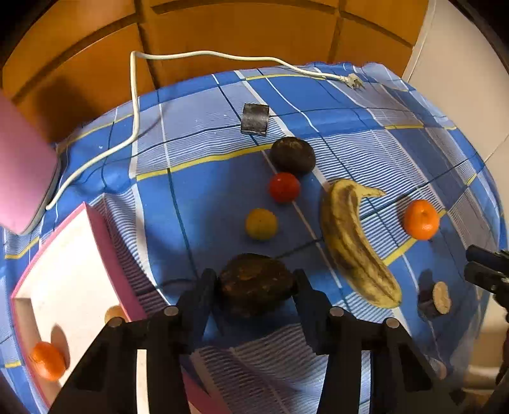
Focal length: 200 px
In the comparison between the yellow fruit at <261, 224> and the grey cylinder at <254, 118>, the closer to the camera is the yellow fruit.
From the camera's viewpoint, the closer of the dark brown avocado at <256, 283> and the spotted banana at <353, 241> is the dark brown avocado.
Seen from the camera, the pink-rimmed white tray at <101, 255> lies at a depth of ten centimetres.
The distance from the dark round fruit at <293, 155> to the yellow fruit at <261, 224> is seven centimetres.
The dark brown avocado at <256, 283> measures four centimetres across.
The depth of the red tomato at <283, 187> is fifteen centimetres.
